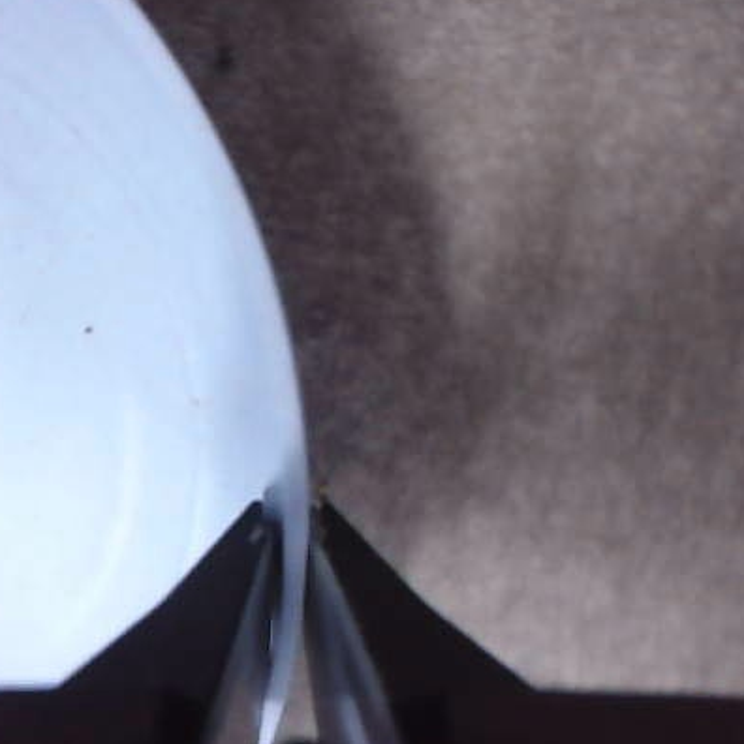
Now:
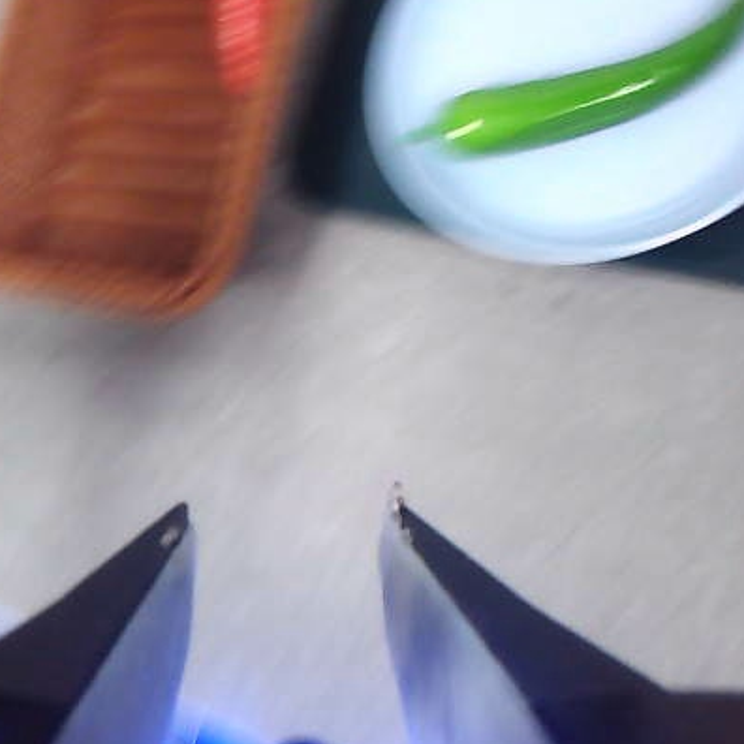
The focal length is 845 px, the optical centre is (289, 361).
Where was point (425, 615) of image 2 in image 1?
on the gripper
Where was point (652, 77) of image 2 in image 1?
out of view
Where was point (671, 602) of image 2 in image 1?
out of view
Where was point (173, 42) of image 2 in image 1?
out of view
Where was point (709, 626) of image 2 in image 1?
out of view
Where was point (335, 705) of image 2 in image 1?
out of view
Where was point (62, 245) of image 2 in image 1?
out of view
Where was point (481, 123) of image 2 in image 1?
out of view
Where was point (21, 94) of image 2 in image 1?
out of view
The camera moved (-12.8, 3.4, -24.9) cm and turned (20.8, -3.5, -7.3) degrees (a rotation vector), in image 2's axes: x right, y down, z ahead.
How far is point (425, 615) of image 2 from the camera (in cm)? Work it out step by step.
Match in image 1: it moves with the camera, so can't triangulate
Estimated depth ≈ 10.4 cm
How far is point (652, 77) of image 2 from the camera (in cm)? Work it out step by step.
Match in image 1: out of view, so can't triangulate
Estimated depth ≈ 37.4 cm
